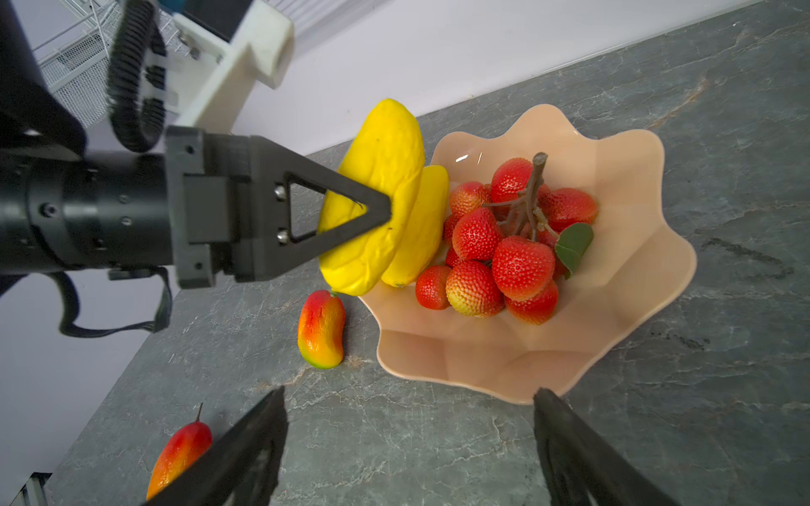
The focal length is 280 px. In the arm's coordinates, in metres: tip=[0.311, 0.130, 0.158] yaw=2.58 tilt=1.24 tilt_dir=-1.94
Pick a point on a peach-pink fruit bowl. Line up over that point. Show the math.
Peach-pink fruit bowl: pixel (635, 262)
Spot straight below the gripper: (514, 457)
Error right in the picture: about 0.108 m
Error up in the picture: about 0.083 m
Picture right, in the arm's axes = (cos(yaw), sin(yaw)) = (cos(2.58), sin(2.58)) = (-0.846, 0.533)
Picture up, in the arm's axes = (-sin(yaw), cos(yaw)) = (-0.533, -0.846)
Move = error right * picture right + error up * picture up = 0.108 * (-0.846, 0.533) + 0.083 * (-0.533, -0.846) = (-0.136, -0.013) m
Target = tip + move = (0.311, 0.130) + (-0.136, -0.013) = (0.175, 0.117) m
Length of the move = sqrt((-0.136)^2 + (-0.013)^2) = 0.137 m
Lined up before moving (within 0.02 m)? 0.137 >= 0.02, so no
